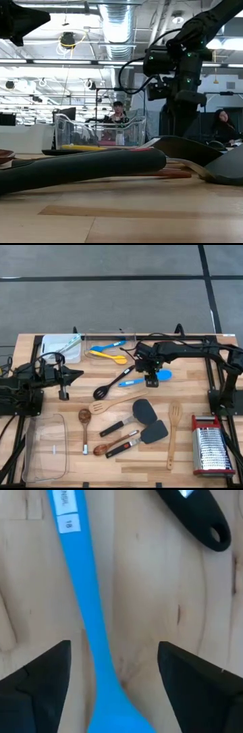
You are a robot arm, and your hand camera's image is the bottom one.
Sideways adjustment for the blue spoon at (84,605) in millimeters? Left by 17 millimeters
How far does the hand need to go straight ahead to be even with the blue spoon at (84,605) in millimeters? 30 millimeters
